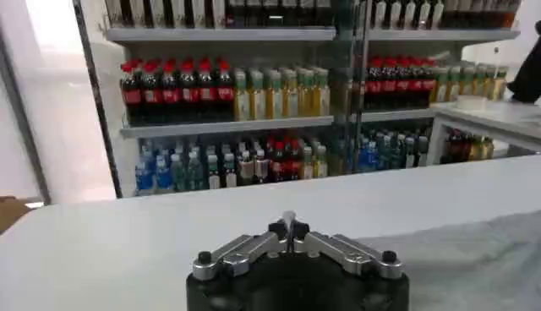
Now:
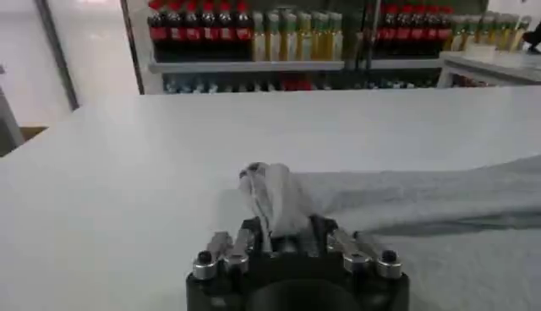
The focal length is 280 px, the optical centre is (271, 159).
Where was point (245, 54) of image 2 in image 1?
[228, 114]
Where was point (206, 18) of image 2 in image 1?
[185, 78]
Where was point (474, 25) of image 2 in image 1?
[456, 76]
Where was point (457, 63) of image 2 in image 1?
[450, 116]
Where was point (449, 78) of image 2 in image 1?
[442, 130]
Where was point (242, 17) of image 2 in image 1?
[223, 76]
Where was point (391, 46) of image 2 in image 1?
[379, 99]
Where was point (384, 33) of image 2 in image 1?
[371, 86]
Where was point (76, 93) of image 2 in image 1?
[41, 160]
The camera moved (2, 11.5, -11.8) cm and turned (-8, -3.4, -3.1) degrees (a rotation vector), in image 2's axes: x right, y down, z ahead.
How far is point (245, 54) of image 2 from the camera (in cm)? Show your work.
Same point in image 1: (228, 114)
Lens distortion: small
Corrected for the turn = (228, 114) rotated by (8, 3.4, 3.1) degrees = (247, 71)
Parallax in y = 71 − 54 = 17 px
Pixels from centre = 71 − 159 = -88 px
Depth = (focal length × move down − pixels from centre × move ahead) ÷ parallax = (280 × 11.5 − (-88) × (-11.8)) ÷ 17 = (3220 − 1038.4) ÷ 17 = 2181.6 ÷ 17 = 128.3 cm
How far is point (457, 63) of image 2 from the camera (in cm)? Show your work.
Same point in image 1: (450, 116)
Lens distortion: small
Corrected for the turn = (450, 116) rotated by (8, 3.4, 3.1) degrees = (484, 83)
Parallax in x = 484 − 457 = 27 px
Pixels from centre = 484 − 271 = 213 px
Depth = (focal length × move right − pixels from centre × move ahead) ÷ parallax = (280 × 2 − 213 × (-11.8)) ÷ 27 = (560 − (-2513.4)) ÷ 27 = 3073.4 ÷ 27 = 113.8 cm
